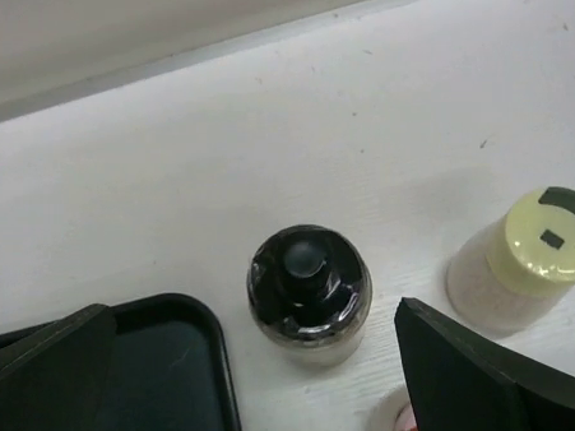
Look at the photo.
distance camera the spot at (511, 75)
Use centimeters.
39.1 centimeters
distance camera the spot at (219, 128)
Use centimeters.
40.1 centimeters
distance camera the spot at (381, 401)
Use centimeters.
31.4 centimeters
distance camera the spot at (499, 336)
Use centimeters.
32.1 centimeters
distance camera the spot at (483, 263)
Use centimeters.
26.8 centimeters
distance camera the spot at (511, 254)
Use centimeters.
23.3 centimeters
